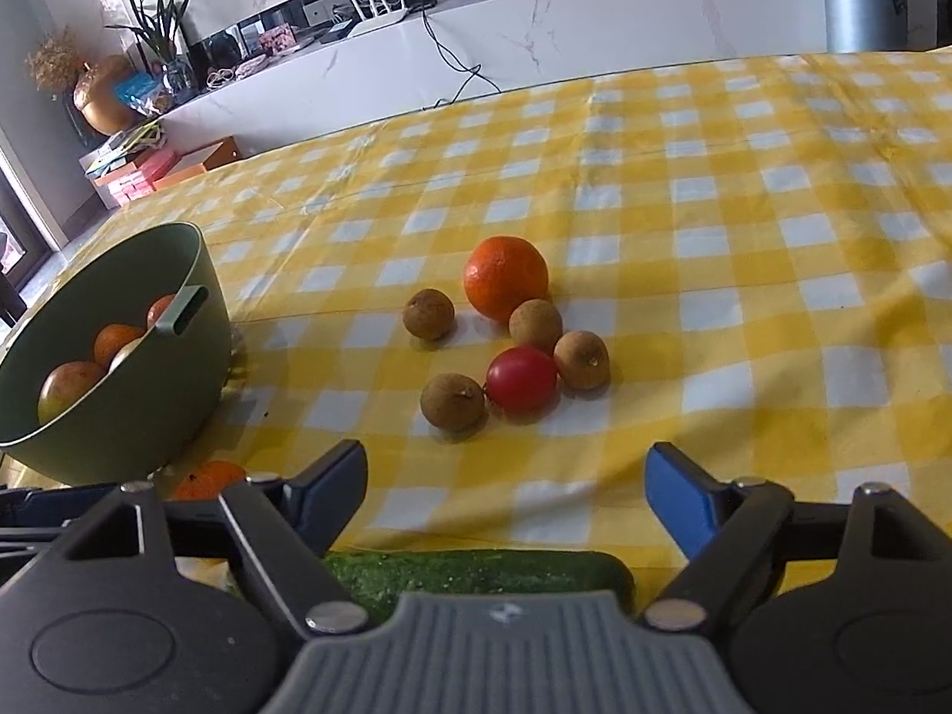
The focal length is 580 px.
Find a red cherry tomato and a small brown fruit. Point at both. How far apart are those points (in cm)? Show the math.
Red cherry tomato: at (522, 377), depth ≈ 24.9 cm
Small brown fruit: at (582, 356), depth ≈ 24.9 cm
Difference in the image plane ≈ 2.8 cm
Depth difference = 24.9 − 24.9 = 0.0 cm
Distance = √(difference in the image plane² + depth difference²) = √(2.8² + 0.0²) = 2.8 cm
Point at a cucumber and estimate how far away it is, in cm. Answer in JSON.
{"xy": [377, 578], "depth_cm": 17.4}
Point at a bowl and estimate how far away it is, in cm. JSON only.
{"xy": [130, 426], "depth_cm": 24.5}
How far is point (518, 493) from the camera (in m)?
0.225
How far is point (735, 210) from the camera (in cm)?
32.6
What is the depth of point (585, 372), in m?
0.249
